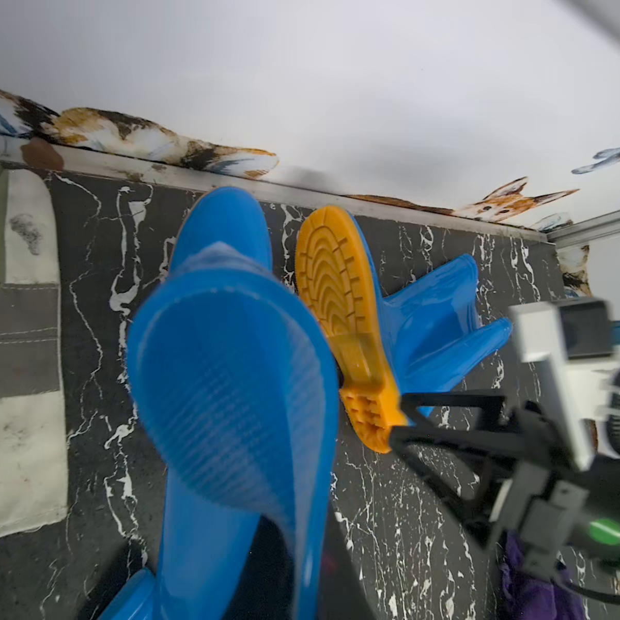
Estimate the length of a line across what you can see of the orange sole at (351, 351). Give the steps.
Physical span ~ 23.5 cm
Edges: (318, 209), (374, 450)
Apparent span = sqrt((374 - 318)**2 + (450 - 209)**2) = 247 px
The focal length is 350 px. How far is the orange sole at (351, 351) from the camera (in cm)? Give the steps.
Depth = focal length * physical span / apparent span = 350 * 23.5 / 247 = 33.3 cm
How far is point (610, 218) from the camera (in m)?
0.62
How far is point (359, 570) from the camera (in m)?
0.36
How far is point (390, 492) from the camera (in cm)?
39.1
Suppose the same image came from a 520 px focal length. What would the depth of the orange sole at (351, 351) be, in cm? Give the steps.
Depth = focal length * physical span / apparent span = 520 * 23.5 / 247 = 49.5 cm
